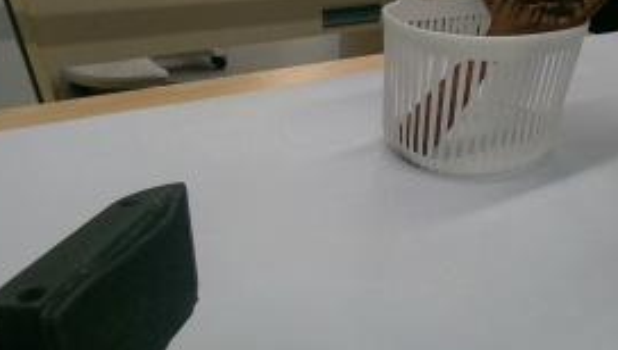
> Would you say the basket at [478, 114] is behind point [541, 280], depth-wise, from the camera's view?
yes
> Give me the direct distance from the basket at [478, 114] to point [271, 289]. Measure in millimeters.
approx 152 millimeters
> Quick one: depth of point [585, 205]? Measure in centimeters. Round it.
I'd say 28 centimeters.
